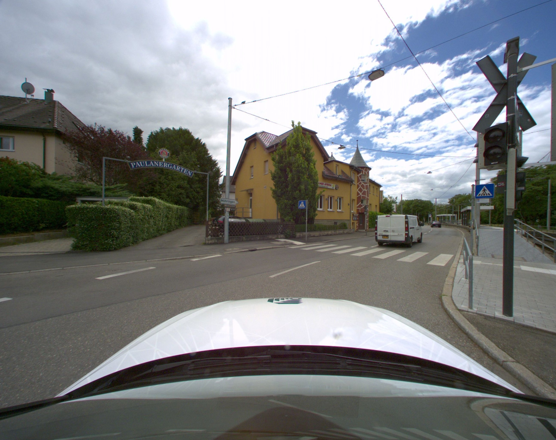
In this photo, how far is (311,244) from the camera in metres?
13.8

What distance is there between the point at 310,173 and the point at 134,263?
41.8 ft

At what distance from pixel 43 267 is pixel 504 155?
37.4 ft

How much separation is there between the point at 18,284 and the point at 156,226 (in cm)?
925

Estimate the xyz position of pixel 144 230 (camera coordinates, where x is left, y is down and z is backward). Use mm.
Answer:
(8084, 704, -12248)

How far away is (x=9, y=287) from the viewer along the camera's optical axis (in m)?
4.71

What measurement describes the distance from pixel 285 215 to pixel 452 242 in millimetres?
12108

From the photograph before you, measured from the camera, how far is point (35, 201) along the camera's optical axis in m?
10.4

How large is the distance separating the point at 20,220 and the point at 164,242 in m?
6.03

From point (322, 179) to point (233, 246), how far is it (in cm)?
1344

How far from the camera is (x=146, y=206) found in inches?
484

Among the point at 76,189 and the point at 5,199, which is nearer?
the point at 5,199

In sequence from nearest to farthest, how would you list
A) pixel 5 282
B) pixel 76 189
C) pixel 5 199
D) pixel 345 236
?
pixel 5 282, pixel 5 199, pixel 76 189, pixel 345 236

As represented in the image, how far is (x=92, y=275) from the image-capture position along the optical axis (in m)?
5.82

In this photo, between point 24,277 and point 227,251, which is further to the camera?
point 227,251

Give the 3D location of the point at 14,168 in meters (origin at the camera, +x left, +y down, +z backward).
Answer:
(12.43, -2.28, -9.68)

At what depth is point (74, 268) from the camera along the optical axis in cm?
654

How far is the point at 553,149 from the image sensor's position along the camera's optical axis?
295cm

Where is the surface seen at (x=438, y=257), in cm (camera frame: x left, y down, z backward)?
(-663, 161, -880)

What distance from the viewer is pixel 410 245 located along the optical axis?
12014 mm

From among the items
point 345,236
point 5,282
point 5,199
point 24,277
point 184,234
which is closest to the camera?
point 5,282

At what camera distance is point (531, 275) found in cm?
581

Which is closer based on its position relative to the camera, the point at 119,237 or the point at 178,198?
the point at 119,237
